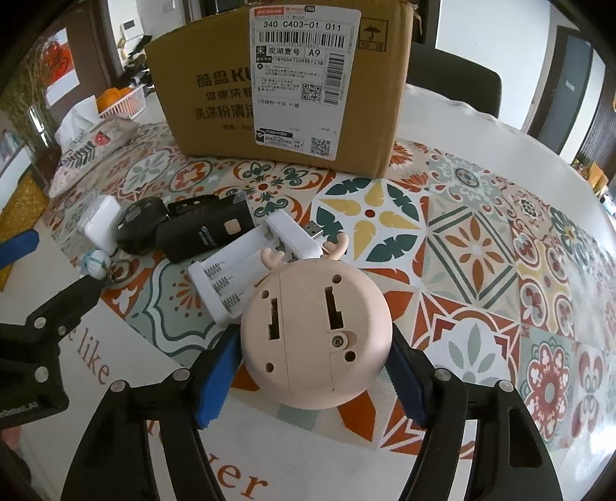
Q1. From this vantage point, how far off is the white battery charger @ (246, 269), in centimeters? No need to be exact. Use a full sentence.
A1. The range from the camera to the white battery charger @ (246, 269) is 14cm.

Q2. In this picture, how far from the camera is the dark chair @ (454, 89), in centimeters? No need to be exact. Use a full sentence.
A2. Measured from the camera, the dark chair @ (454, 89) is 43cm away.

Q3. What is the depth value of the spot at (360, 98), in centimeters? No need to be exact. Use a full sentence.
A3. The spot at (360, 98) lies at roughly 13cm from the camera.

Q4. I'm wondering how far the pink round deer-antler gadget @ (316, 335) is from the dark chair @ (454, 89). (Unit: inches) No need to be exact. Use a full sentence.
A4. The dark chair @ (454, 89) and the pink round deer-antler gadget @ (316, 335) are 29in apart.

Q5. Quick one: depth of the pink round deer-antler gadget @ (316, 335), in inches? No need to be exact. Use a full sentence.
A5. The pink round deer-antler gadget @ (316, 335) lies at roughly 4in from the camera.

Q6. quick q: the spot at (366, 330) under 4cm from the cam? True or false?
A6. False.

